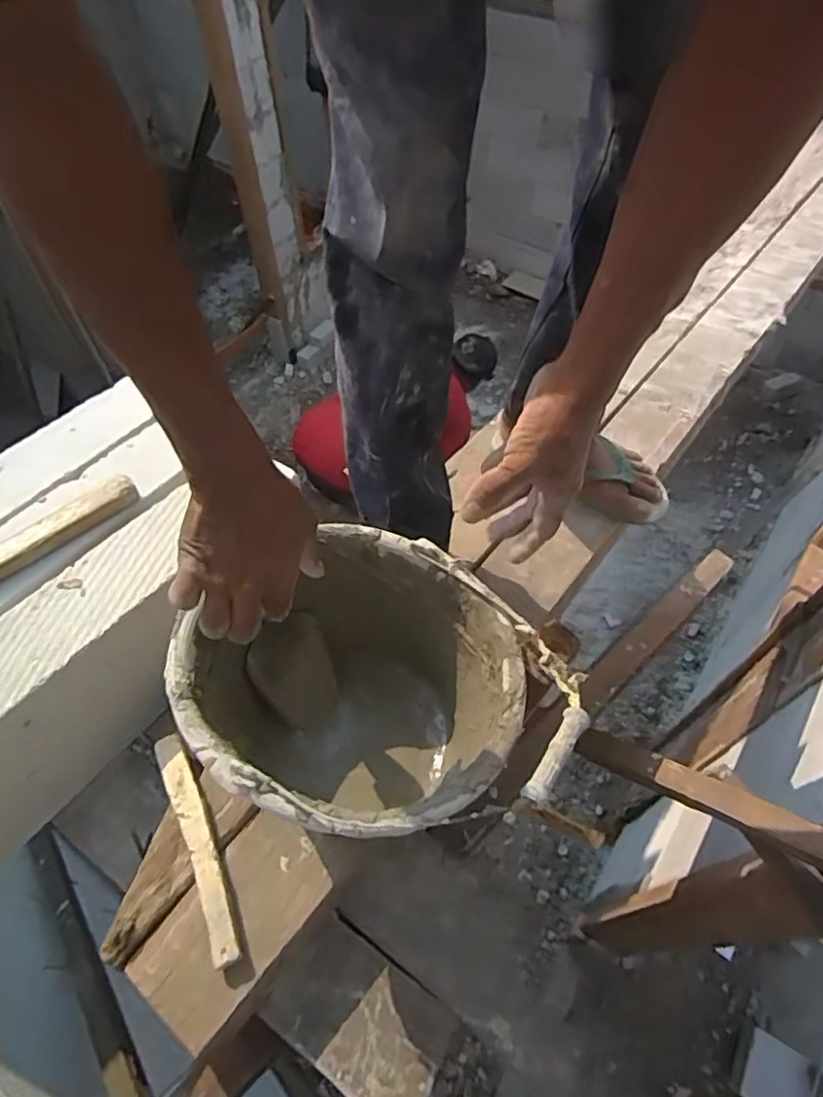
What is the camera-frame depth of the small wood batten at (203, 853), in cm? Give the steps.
Edges: (169, 735), (232, 964)
Physical size across the line of sight ≈ 23.4 cm
Size in pixels = sqrt((232 - 169)^2 + (964 - 735)^2) = 238 px
Focal length ≈ 620 px
Distance from the camera = focal length * physical size / size in pixels = 620 * 23.4 / 238 = 61.0 cm
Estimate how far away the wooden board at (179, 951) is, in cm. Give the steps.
Edges: (301, 830), (181, 1044)
Physical size across the line of sight ≈ 23.6 cm
Size in pixels = sqrt((301 - 181)^2 + (1044 - 830)^2) = 245 px
Distance from the camera = focal length * physical size / size in pixels = 620 * 23.6 / 245 = 59.7 cm
